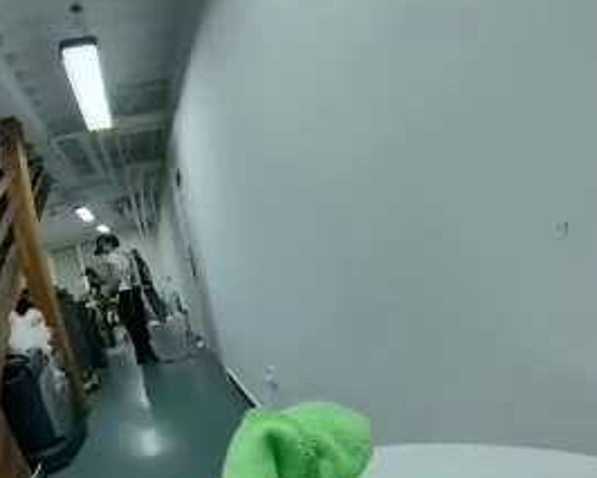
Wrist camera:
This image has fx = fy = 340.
**Question:** the camera and the spot at 542,292 less than 60 centimetres apart? Answer in JSON.
**Answer:** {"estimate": true}

**Question:** Which one is deeper in the image, the spot at 93,434 or the spot at 111,79? Answer in JSON.
**Answer:** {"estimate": "spot at 111,79"}

**Question:** Compare the spot at 490,171 with the spot at 445,180: which one is closer to the camera? Answer in JSON.
**Answer:** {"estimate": "spot at 490,171"}

**Question:** Distance of the spot at 88,333 from the lens (cm)? Roughly is fine. Answer in JSON.
**Answer:** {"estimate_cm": 299}

**Question:** Work out how far the spot at 557,304 is from the camera's viewpoint. [cm] Roughly is fine. Answer in JSON.
**Answer:** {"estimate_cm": 35}

**Question:** Judging from the image, how far is the spot at 490,171 from the spot at 557,304 (cm)? Roughly is fine. Answer in JSON.
**Answer:** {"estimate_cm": 19}

**Question:** dist the spot at 93,434 to the spot at 445,180 (cm)? Roughly is fine. Answer in JSON.
**Answer:** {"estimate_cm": 238}

**Question:** In three-dimensional space, how far apart are the spot at 542,292 and the spot at 111,79 (cm)? Roughly is fine. Answer in JSON.
**Answer:** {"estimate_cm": 333}

